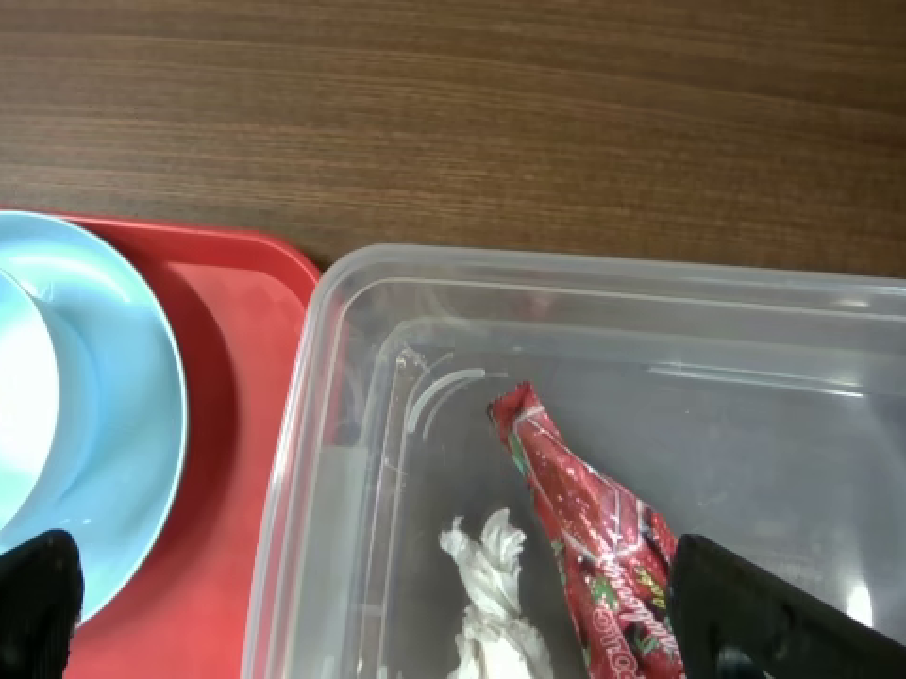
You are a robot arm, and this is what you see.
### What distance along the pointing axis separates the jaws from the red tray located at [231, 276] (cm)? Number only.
18.1

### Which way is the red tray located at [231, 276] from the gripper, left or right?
left

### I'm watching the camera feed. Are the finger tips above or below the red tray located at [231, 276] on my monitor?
below

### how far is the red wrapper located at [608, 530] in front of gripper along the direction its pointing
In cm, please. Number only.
9.5

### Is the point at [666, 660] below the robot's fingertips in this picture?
yes

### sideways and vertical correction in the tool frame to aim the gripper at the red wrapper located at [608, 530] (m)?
right: 0.082, then down: 0.080

